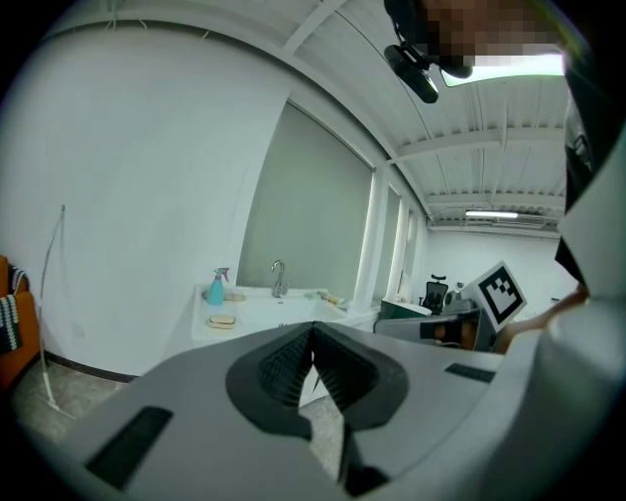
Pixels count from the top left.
The camera's distance to the soap at column 222, row 319 comes out to 19.9 inches.
The distance between the lens and point column 362, row 231 is 77.4 inches.
The picture puts point column 264, row 225 at a depth of 44.5 inches.
Looking through the camera, point column 258, row 237 is about 43.7 inches away.
The range from the camera to point column 328, row 376 is 3.1 inches.
